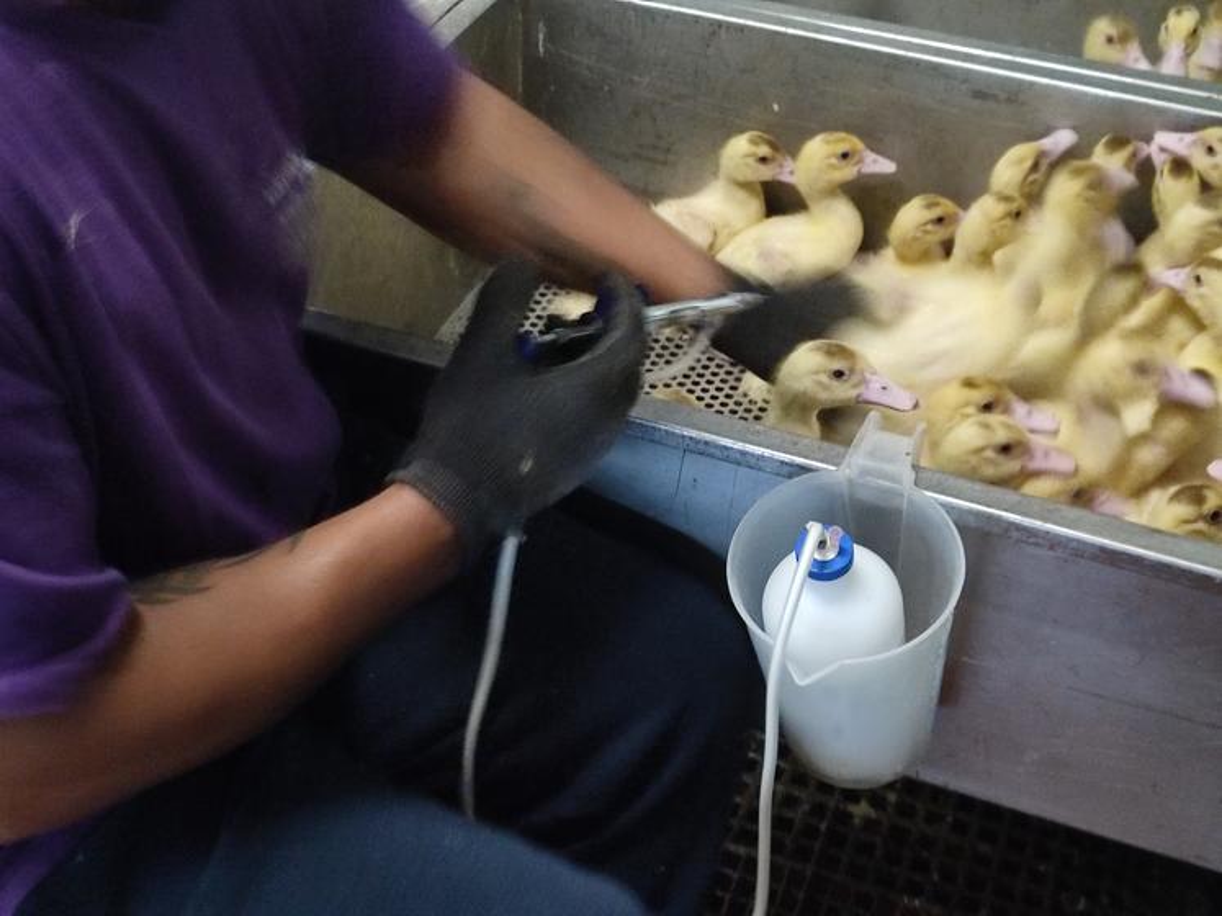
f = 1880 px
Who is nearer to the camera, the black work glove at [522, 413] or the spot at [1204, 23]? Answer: the black work glove at [522, 413]
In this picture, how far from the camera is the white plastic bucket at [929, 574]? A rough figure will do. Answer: 1.1 meters
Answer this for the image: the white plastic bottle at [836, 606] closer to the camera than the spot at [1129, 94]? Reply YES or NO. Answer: YES
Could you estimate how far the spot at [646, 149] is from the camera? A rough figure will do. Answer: 1.6 meters
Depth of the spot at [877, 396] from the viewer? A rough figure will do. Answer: 1.4 meters
